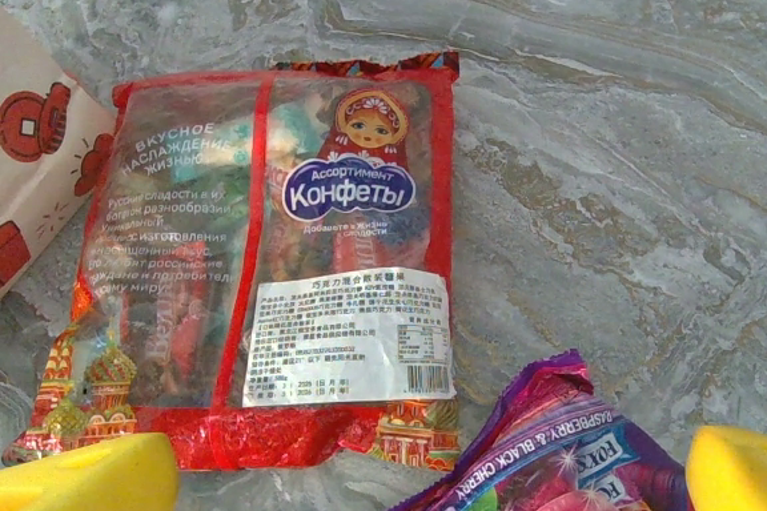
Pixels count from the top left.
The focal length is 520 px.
The red packet at (266, 258) is roughly 18.8 centimeters across.
Measured from the camera, the farther of the red packet at (266, 258) and the purple packet at (553, 505) is the red packet.
